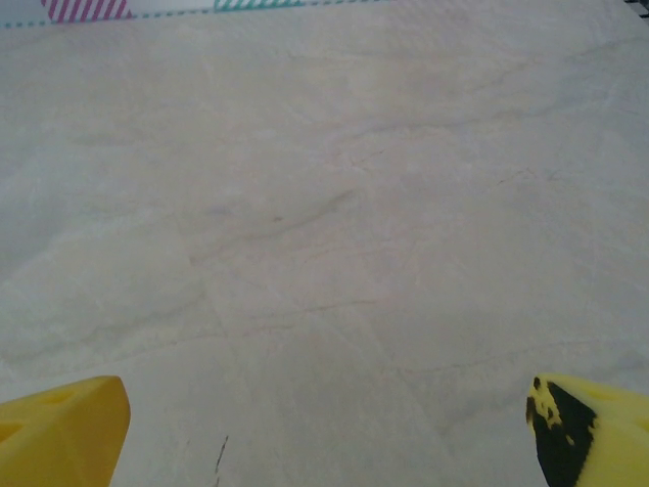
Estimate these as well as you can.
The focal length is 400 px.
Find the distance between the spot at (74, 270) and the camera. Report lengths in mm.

Roughly 205 mm

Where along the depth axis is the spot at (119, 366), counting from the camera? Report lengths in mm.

Roughly 172 mm

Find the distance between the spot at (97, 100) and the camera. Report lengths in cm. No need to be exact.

Roughly 30 cm

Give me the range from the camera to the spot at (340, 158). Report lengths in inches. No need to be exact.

Roughly 10 in

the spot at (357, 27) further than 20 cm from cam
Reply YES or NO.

YES

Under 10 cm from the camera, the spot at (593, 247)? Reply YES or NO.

NO

